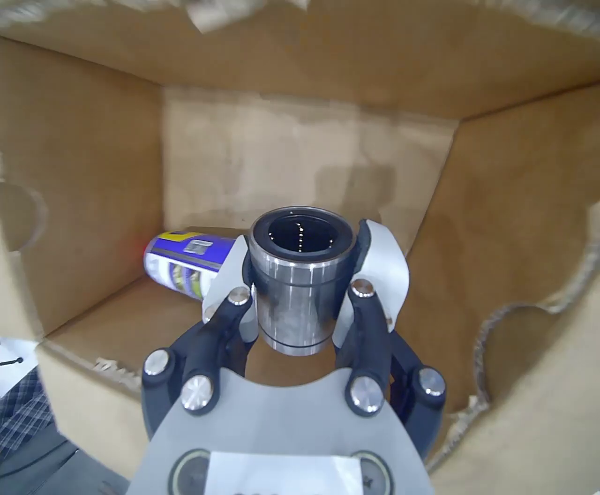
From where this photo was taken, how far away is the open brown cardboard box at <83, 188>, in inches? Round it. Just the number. 7
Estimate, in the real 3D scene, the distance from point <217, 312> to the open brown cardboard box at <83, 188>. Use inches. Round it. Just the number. 7
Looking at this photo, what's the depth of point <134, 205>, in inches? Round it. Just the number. 9
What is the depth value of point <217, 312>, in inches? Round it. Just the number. 3
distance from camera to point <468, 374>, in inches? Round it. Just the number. 4
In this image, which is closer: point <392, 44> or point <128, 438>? point <392, 44>
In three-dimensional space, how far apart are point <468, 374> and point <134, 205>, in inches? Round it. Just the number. 12
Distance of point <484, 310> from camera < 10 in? Yep.
